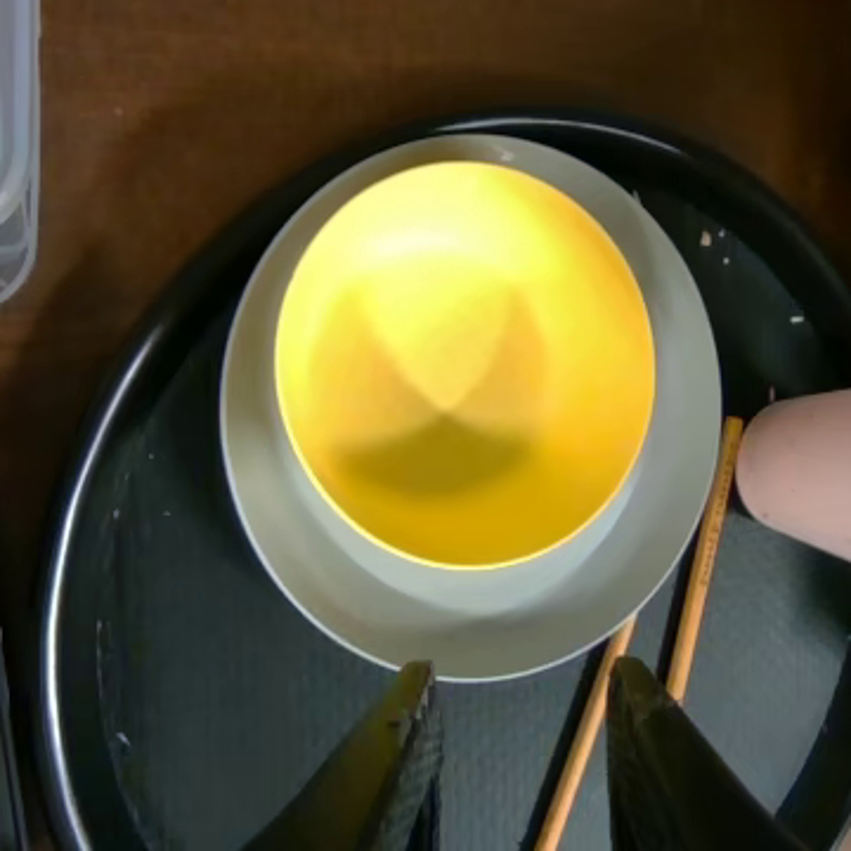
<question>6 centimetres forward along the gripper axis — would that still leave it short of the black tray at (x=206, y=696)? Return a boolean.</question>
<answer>True</answer>
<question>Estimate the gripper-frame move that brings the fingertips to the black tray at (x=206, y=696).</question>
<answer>10.2 centimetres to the left, then 11.1 centimetres down, then 10.9 centimetres forward</answer>
